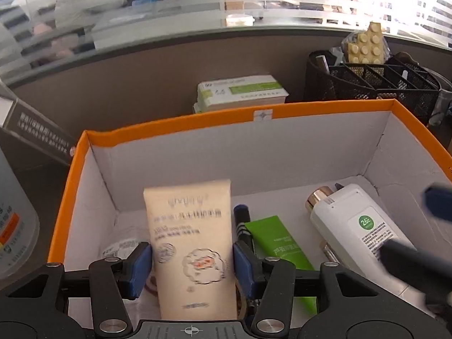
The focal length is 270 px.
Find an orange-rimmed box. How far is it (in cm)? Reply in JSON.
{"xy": [281, 152], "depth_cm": 22.8}
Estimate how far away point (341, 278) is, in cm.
8.1
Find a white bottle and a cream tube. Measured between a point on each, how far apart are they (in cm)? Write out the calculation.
White bottle: pixel (347, 217), depth ≈ 17.2 cm
Cream tube: pixel (189, 218), depth ≈ 14.9 cm
Difference in the image plane ≈ 11.4 cm
Depth difference = 17.2 - 14.9 = 2.3 cm
Distance = sqrt(difference in the image plane^2 + depth difference^2) = sqrt(11.4^2 + 2.3^2) = 11.6 cm
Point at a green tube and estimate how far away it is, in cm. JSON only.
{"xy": [269, 231], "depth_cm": 22.3}
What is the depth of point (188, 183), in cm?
24.3
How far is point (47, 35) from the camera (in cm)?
23.5
